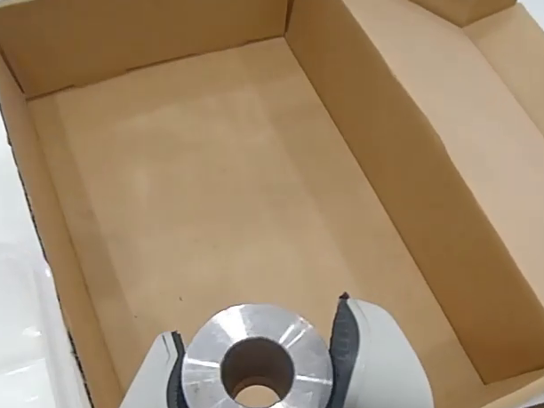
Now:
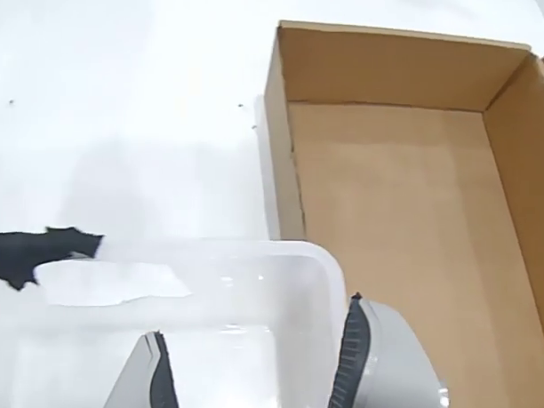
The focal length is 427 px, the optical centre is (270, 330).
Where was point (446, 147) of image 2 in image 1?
[250, 85]
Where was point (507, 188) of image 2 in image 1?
[330, 109]
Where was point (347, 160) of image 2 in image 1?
[133, 136]
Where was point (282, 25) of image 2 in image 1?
out of view
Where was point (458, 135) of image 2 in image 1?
[262, 69]
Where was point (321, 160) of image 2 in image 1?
[102, 145]
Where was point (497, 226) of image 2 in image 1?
[329, 155]
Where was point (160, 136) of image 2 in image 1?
out of view
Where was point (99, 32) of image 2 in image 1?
out of view
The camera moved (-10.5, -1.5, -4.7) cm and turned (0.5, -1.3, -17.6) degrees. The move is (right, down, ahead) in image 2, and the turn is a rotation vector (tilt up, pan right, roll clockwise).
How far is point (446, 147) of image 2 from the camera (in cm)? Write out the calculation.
Same point in image 1: (250, 85)
Lens distortion: too large to triangulate
Estimated depth ≈ 36.1 cm
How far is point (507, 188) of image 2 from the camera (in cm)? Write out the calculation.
Same point in image 1: (330, 109)
Lens distortion: too large to triangulate
Estimated depth ≈ 35.3 cm
